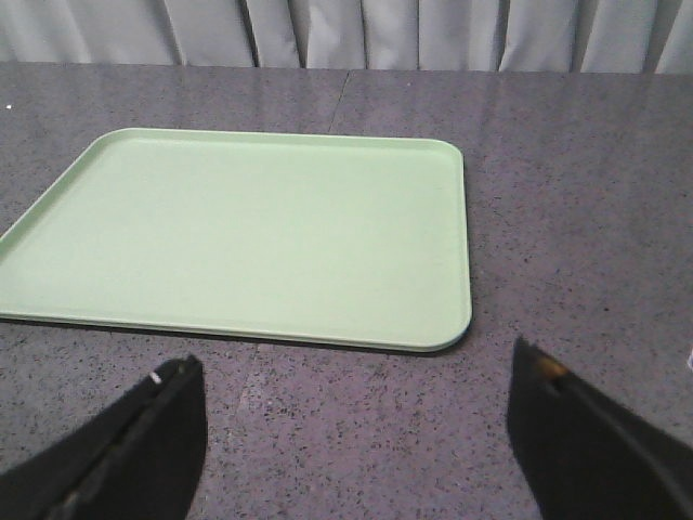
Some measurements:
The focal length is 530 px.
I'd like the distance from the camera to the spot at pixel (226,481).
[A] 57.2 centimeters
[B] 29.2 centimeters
[B]
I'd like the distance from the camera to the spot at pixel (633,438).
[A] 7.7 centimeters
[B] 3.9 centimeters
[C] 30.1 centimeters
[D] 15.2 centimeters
[A]
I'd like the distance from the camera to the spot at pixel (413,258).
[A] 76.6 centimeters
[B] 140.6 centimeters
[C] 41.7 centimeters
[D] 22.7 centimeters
[C]
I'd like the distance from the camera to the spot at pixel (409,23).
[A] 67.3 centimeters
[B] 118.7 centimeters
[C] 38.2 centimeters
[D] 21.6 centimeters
[A]
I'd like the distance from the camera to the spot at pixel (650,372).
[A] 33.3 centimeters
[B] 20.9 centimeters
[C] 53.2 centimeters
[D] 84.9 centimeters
[A]
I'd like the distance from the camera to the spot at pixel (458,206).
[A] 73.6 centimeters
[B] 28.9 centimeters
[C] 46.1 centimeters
[C]
